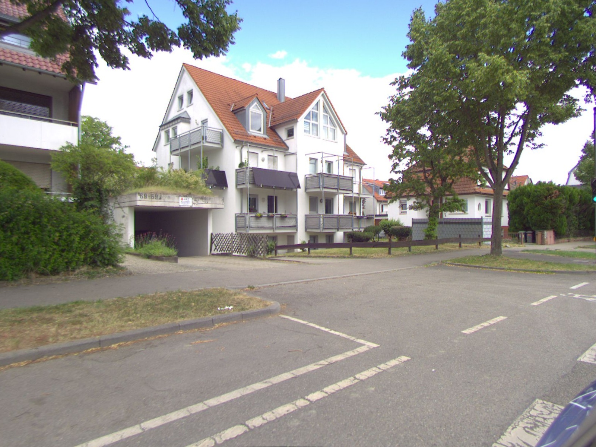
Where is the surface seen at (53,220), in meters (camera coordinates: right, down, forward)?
(-5.03, -0.06, 7.42)

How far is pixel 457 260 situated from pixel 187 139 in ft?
60.2

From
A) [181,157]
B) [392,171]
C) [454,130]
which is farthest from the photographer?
[181,157]

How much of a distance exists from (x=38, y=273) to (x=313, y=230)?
1970 centimetres

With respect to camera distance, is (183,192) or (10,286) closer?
(10,286)

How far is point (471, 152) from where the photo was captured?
1729cm

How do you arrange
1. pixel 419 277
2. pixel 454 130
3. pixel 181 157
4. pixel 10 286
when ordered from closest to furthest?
pixel 10 286 → pixel 419 277 → pixel 454 130 → pixel 181 157

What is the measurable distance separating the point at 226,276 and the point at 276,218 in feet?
49.5

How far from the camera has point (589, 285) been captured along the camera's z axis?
9.53 metres

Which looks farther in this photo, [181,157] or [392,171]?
[181,157]

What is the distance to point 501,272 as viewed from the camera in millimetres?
11641

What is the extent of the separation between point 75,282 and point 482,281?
382 inches

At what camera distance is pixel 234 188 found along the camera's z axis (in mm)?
23453

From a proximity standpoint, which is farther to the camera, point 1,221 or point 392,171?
point 392,171

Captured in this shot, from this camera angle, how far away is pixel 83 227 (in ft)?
26.4

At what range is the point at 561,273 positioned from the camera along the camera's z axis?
1178cm

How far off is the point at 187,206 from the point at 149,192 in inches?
70.4

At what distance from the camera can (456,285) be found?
906 centimetres

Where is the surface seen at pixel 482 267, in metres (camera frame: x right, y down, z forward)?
(6.34, 1.46, 13.00)

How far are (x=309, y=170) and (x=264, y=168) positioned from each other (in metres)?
4.32

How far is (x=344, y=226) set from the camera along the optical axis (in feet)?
87.2

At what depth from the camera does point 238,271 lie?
9.95 m

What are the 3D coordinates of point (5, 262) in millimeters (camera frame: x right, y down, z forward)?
(-5641, 716, 6946)
